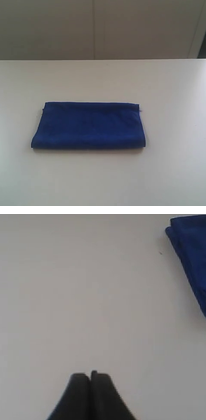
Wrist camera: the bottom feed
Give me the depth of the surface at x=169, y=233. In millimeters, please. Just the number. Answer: 423
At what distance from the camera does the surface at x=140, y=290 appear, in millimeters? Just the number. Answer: 357
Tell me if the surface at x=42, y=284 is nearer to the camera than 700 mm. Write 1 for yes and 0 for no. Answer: 1
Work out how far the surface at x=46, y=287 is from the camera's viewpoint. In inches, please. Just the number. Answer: 14.1
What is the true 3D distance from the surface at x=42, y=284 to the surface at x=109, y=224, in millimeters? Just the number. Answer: 147
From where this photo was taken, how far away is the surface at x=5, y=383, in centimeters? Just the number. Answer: 27.0
